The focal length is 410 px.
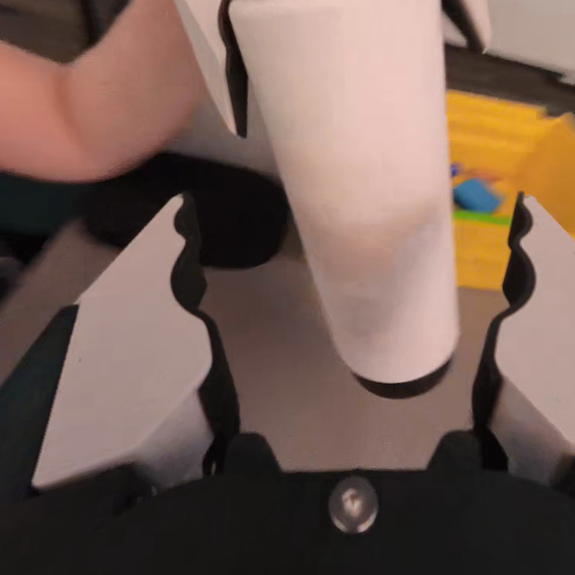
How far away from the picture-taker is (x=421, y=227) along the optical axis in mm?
154

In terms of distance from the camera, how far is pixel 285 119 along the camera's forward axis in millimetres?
132

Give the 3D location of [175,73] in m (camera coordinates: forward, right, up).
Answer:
(0.312, -0.083, 0.168)

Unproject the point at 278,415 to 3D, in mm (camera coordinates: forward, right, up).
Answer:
(323, -1, -87)

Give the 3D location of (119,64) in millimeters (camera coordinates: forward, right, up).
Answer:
(316, -125, 173)

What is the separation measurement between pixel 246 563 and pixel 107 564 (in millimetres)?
15

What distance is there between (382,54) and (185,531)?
0.116 m

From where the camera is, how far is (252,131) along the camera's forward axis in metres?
0.505

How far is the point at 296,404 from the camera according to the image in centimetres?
32.7

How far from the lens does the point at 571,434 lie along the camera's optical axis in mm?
59

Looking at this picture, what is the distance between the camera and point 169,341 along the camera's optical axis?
0.084 meters

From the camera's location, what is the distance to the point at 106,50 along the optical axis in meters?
0.318

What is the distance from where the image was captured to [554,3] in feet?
6.708

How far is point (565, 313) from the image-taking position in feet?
0.245
